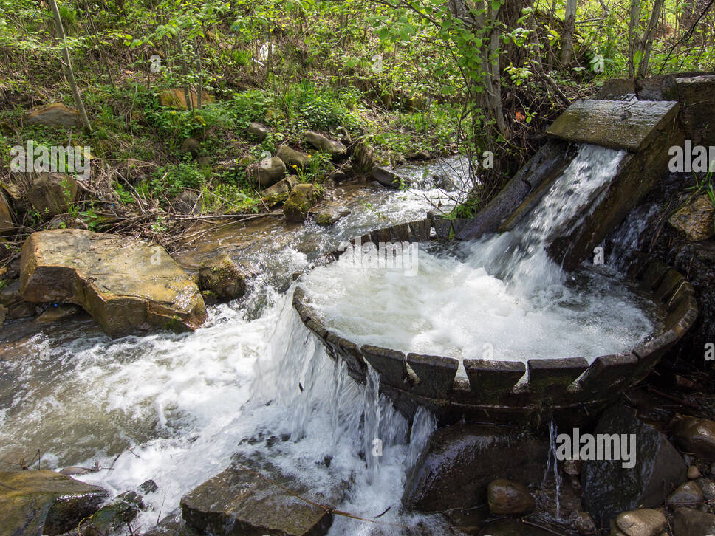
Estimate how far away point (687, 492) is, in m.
2.650
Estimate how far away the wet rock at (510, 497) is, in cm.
283.8
